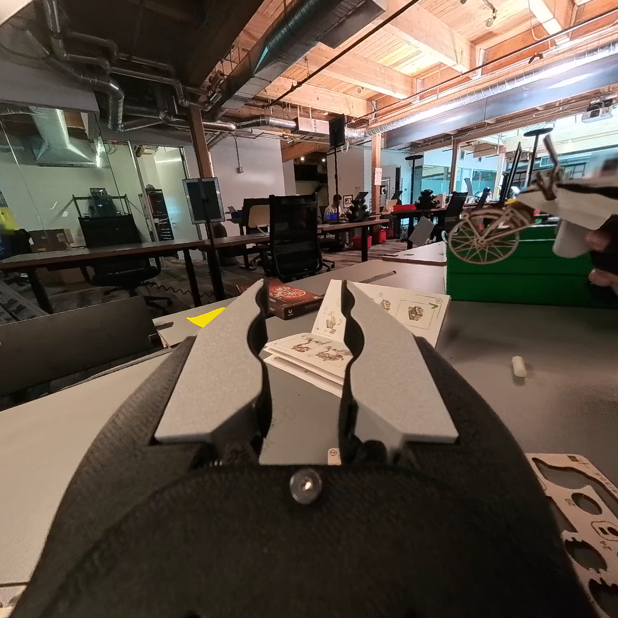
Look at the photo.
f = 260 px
1. Estimate how far from the lens the surface at (353, 299) is.
A) 0.08 m
B) 0.05 m
C) 0.17 m
D) 0.12 m
D) 0.12 m
2. Estimate how far from the lens the surface at (150, 518) is.
A) 0.02 m
B) 0.03 m
C) 0.05 m
C) 0.05 m
3. Estimate how far from the lens the surface at (602, 234) is.
A) 0.21 m
B) 0.34 m
A) 0.21 m
4. Estimate how far from the lens the surface at (35, 81) is.
A) 3.17 m
B) 0.86 m
C) 1.65 m
A) 3.17 m
5. Estimate how far from the lens the surface at (34, 247) is.
A) 4.38 m
B) 2.29 m
A) 4.38 m
6. Estimate how far from the lens the surface at (85, 77) is.
A) 22.77 m
B) 3.27 m
C) 6.24 m
D) 11.92 m
B) 3.27 m
